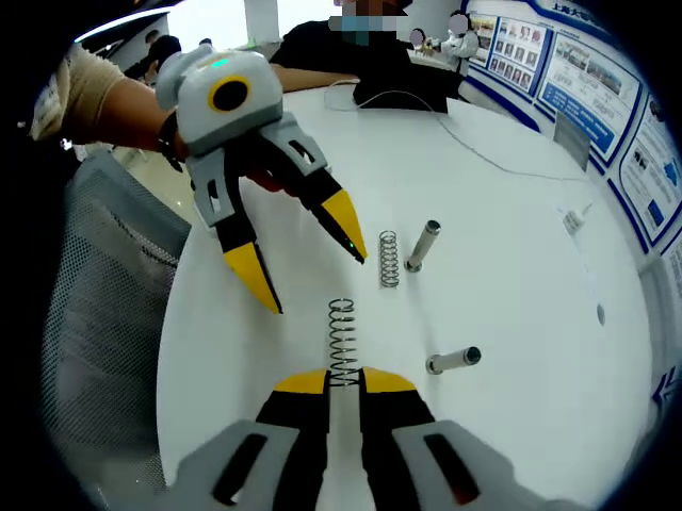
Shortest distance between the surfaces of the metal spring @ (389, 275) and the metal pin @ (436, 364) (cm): 6.7 cm
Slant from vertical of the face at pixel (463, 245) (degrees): 90 deg
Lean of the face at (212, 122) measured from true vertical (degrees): 17 deg
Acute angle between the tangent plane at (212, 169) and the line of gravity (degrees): 64 deg
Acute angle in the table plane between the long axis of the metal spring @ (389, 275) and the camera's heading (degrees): 3 deg
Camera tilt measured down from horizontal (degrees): 58 deg
